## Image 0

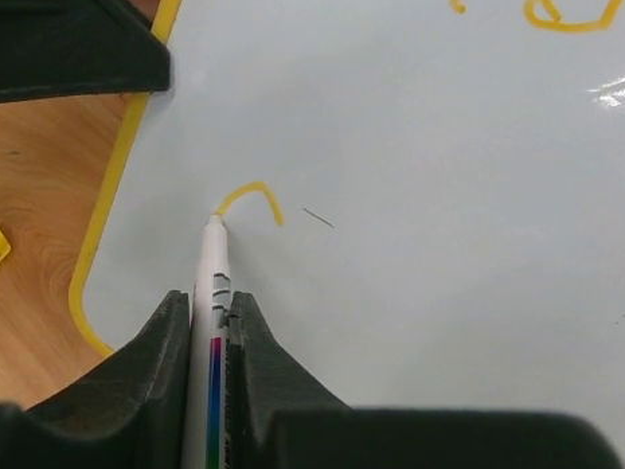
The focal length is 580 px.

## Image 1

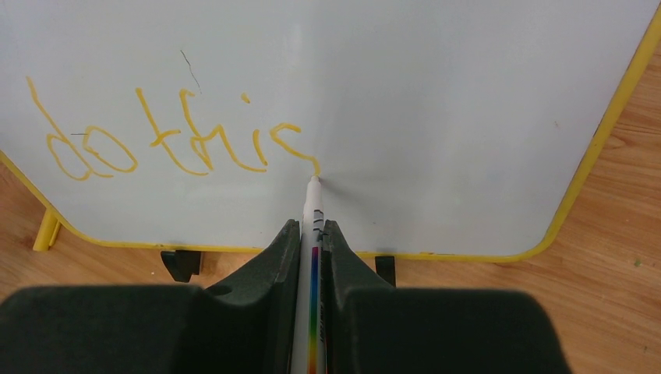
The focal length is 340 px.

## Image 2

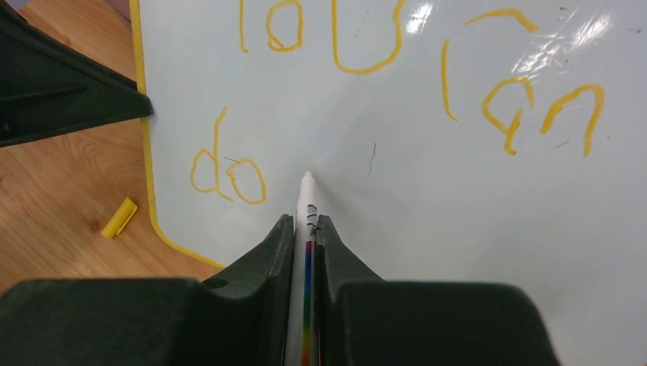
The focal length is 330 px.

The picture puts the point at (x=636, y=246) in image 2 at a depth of 15.5 cm.
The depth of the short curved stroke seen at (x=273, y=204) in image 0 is 18.5 cm.
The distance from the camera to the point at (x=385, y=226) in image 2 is 19.9 cm.
